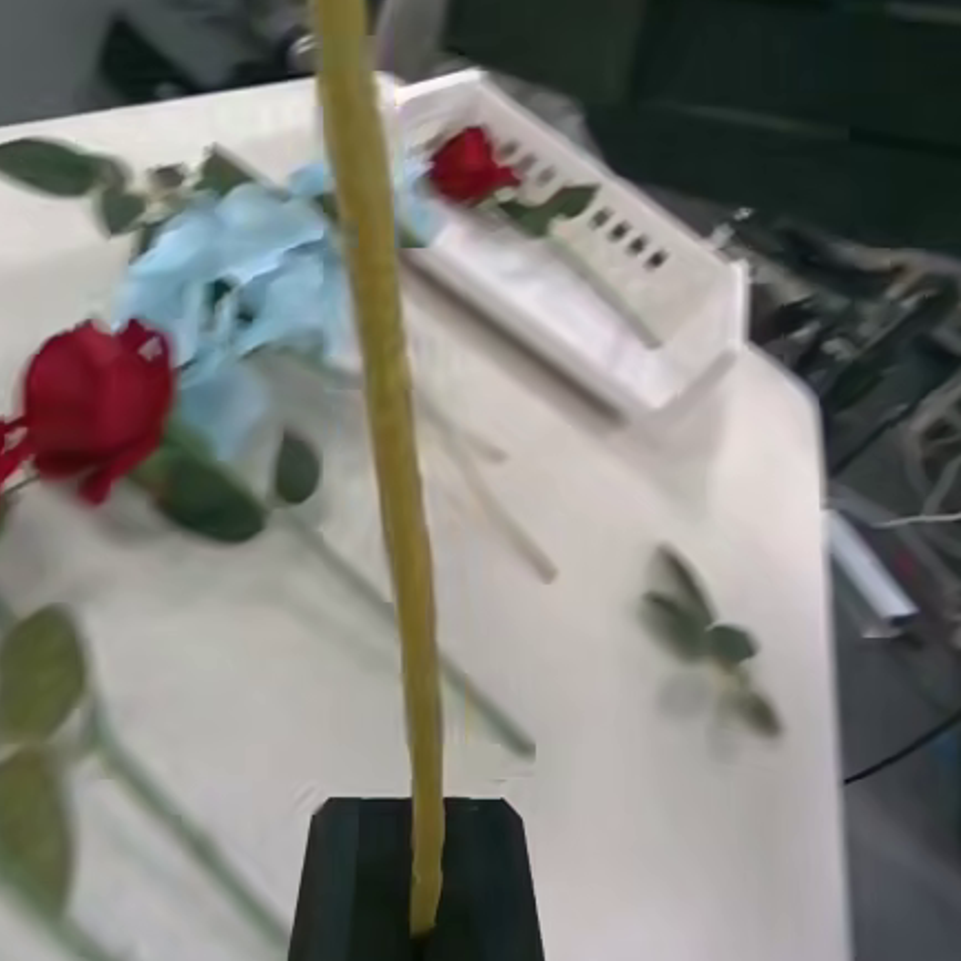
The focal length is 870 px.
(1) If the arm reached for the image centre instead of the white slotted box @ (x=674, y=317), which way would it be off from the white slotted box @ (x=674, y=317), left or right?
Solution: left
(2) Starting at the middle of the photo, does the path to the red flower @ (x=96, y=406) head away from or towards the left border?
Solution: towards
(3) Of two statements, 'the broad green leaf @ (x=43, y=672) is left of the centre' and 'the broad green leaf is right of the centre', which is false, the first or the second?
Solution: the second
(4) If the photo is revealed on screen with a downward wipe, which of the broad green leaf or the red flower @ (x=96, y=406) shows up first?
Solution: the red flower
